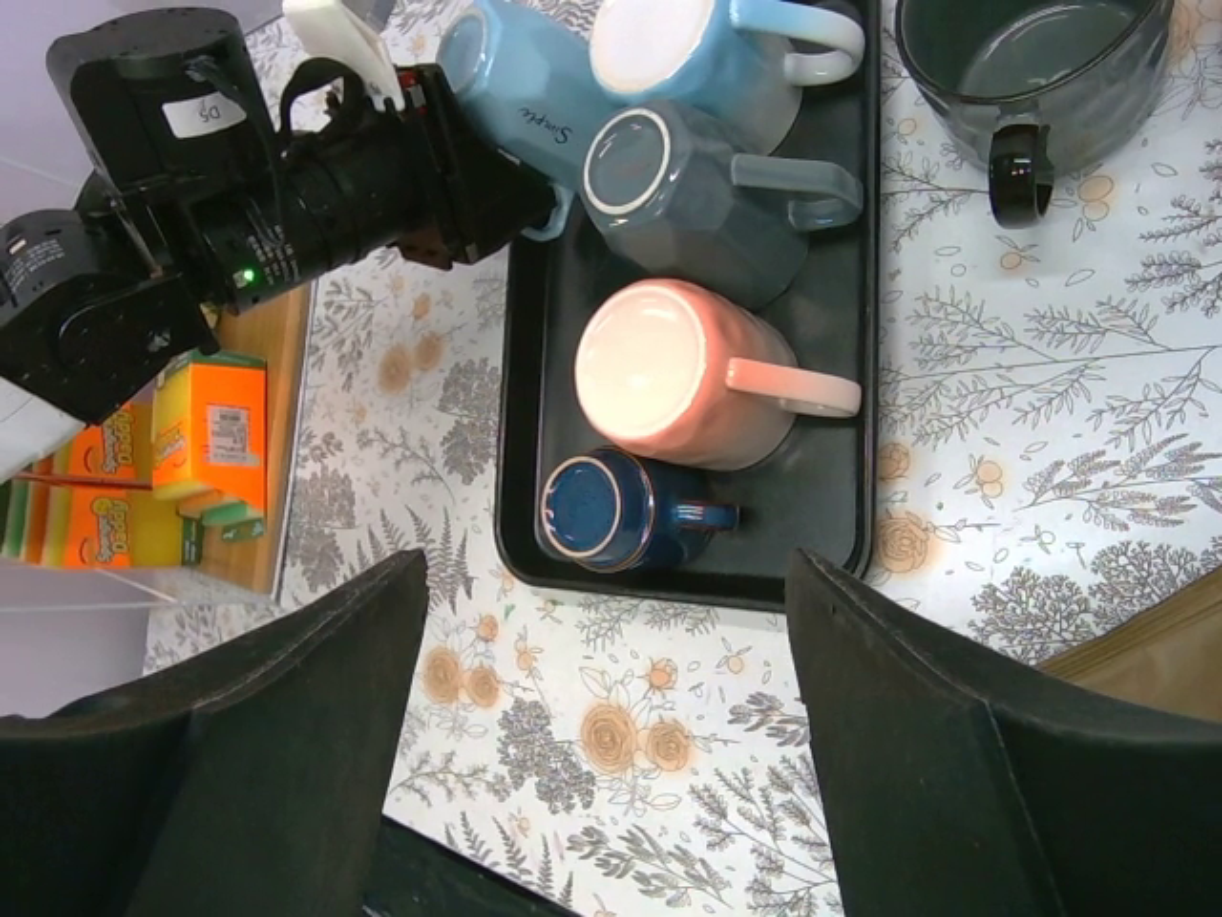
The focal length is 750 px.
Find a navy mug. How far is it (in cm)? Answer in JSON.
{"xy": [617, 511], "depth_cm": 35.8}
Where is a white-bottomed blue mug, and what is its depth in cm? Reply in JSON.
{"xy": [715, 56], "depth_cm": 34.8}
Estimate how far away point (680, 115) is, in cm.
32.4
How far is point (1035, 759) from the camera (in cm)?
6.1
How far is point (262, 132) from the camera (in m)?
0.31
